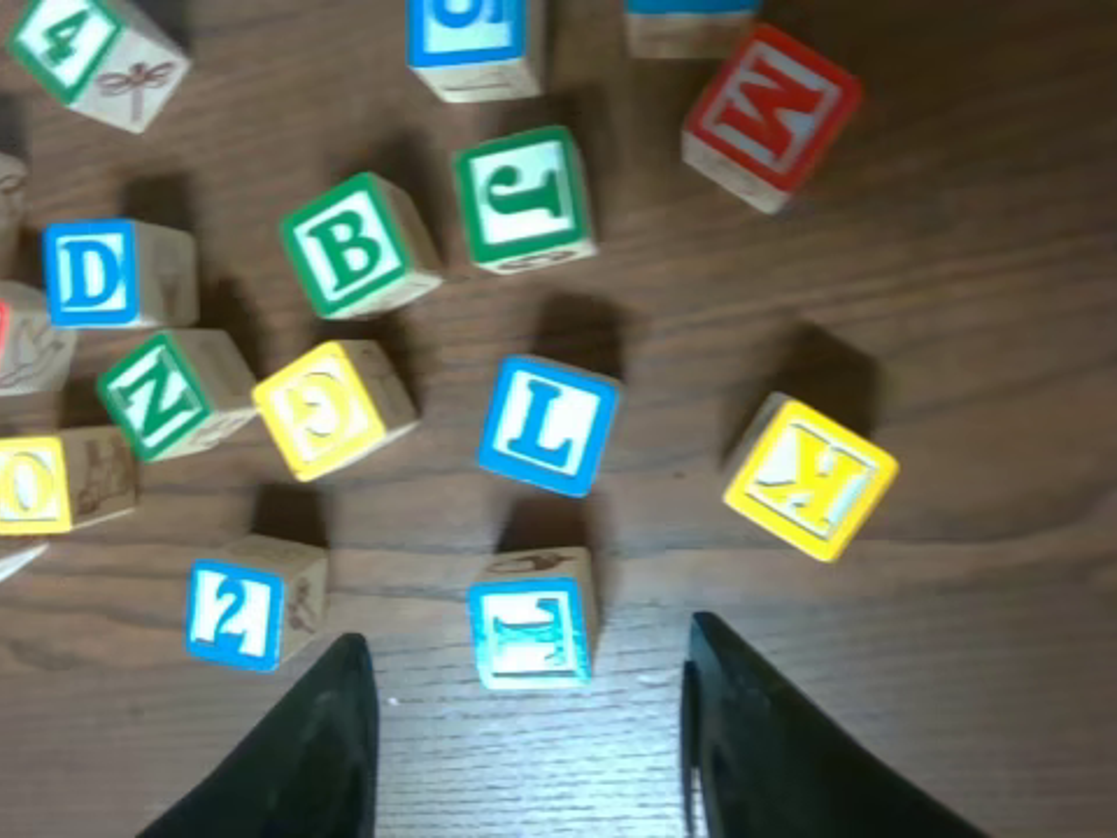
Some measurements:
The picture puts the blue-lettered cube at x=555, y=403 at a depth of 19.3 centimeters.
The real-world width of the blue-lettered cube at x=555, y=403 is close to 3.1 centimeters.
The yellow cube at x=333, y=403 appears at a camera distance of 20.6 centimeters.
